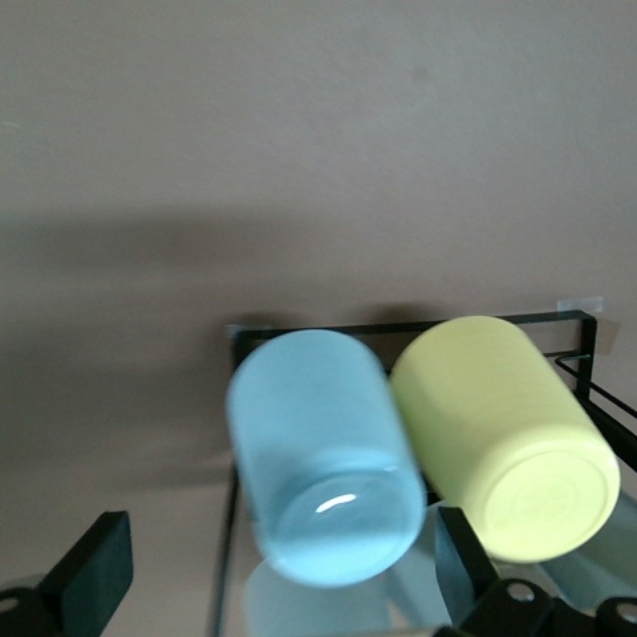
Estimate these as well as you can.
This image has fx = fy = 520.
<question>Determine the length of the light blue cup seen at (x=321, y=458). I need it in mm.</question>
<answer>104 mm</answer>
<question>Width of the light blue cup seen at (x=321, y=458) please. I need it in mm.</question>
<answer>65 mm</answer>
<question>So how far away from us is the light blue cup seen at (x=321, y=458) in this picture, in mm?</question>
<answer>175 mm</answer>
